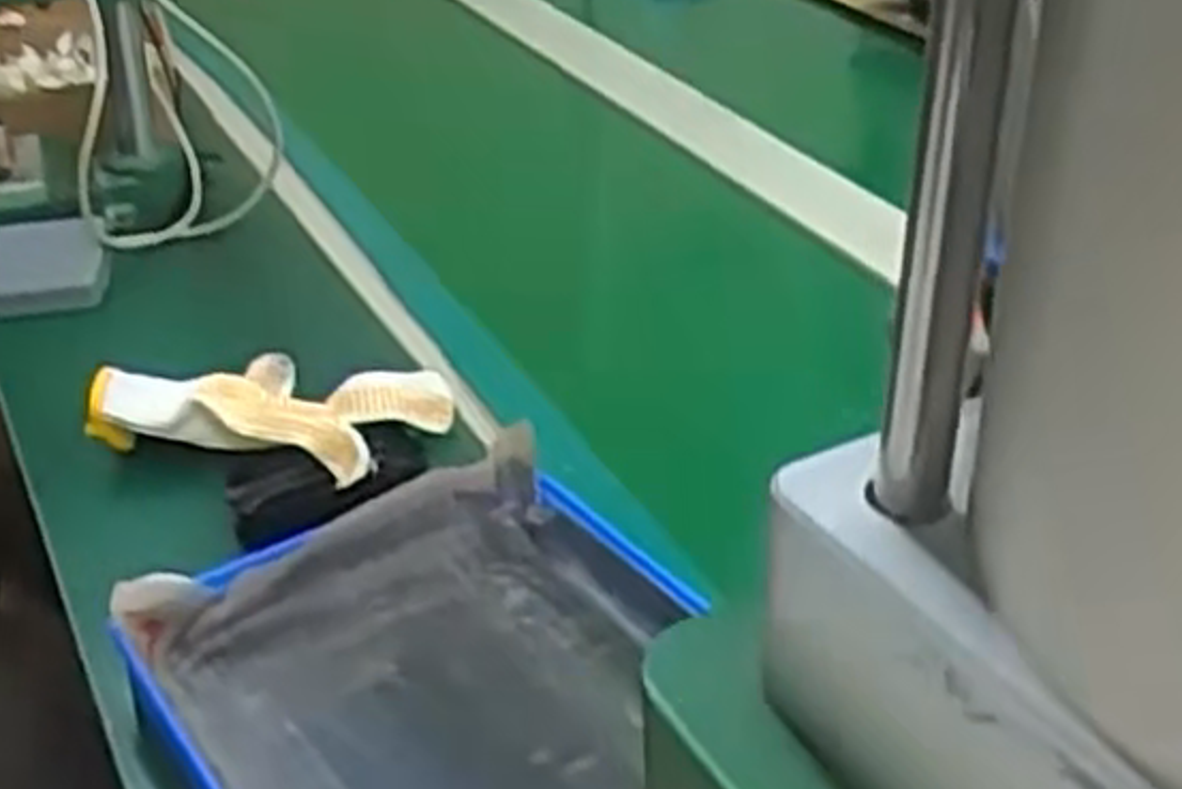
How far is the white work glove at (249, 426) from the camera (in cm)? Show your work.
Edges: (86, 396), (446, 435)
Actual span ≈ 20.8 cm
Apparent span = √((446 − 86)² + (435 − 396)²) = 362 px
Focal length ≈ 1480 px
Distance = focal length × actual span ÷ apparent span = 1480 × 20.8 ÷ 362 = 85.0 cm
